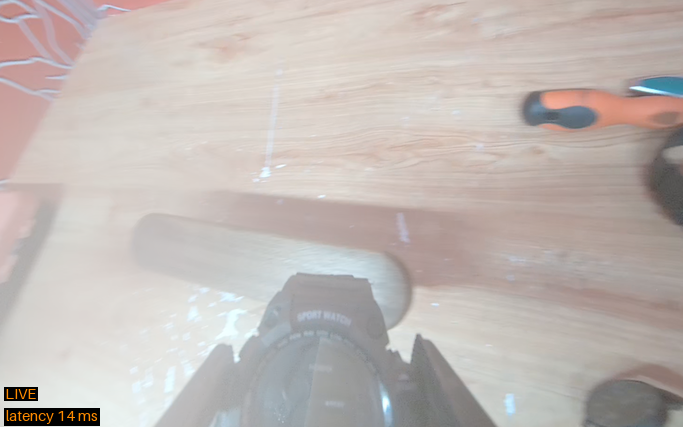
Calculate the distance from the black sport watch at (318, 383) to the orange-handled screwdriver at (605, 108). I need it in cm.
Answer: 30.4
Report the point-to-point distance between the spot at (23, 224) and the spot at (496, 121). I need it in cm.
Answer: 62.6
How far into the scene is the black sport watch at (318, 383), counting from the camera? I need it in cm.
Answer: 7.8
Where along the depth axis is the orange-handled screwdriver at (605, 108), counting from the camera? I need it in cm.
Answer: 25.8
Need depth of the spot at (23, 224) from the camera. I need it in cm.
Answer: 43.0
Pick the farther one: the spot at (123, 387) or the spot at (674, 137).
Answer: spot at (123, 387)
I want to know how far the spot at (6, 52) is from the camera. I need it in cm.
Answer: 55.6
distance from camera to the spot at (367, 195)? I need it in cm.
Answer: 32.6
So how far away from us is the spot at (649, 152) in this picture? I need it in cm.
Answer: 26.4
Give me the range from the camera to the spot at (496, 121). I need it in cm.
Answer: 30.9
